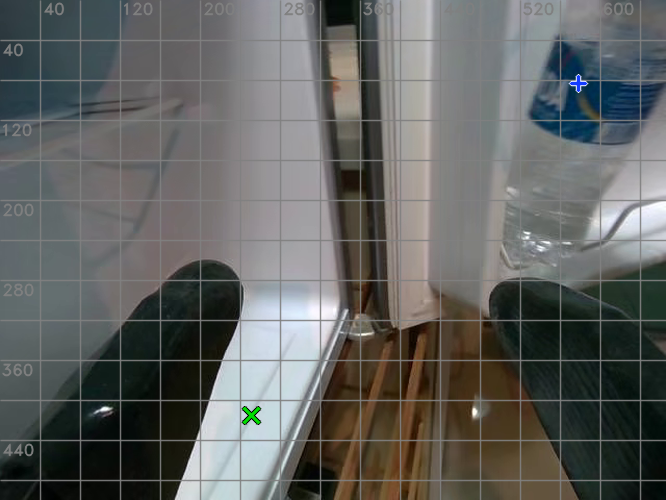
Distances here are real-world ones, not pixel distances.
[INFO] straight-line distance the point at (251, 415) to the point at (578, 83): 30 cm
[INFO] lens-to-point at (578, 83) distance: 26 cm
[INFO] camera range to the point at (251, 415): 29 cm
